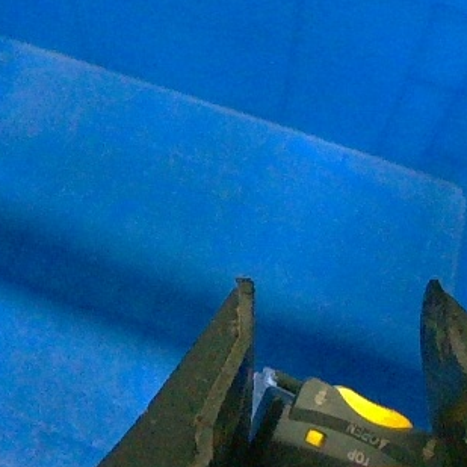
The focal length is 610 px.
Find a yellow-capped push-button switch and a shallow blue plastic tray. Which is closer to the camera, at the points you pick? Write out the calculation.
Yellow-capped push-button switch: at (381, 416), depth ≈ 9.3 cm
Shallow blue plastic tray: at (334, 103), depth ≈ 35.5 cm
Depths: 9.3 < 35.5
Answer: yellow-capped push-button switch
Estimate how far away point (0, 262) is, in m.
0.334
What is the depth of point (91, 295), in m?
0.329
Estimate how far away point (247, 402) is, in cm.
9.1
